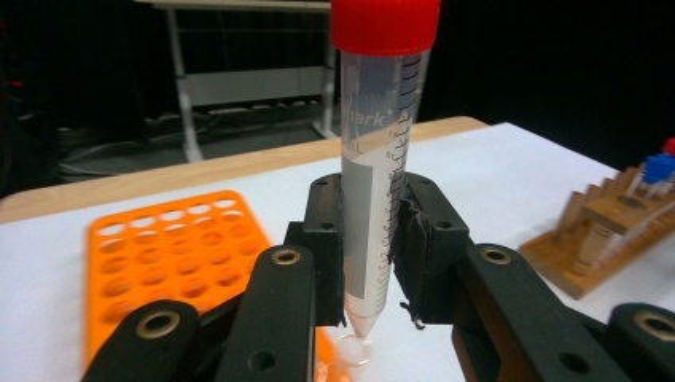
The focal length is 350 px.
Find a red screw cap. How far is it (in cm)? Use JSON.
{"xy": [378, 27], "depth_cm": 5.7}
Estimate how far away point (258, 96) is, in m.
1.822
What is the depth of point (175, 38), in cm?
143.8
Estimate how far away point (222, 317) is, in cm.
6.9
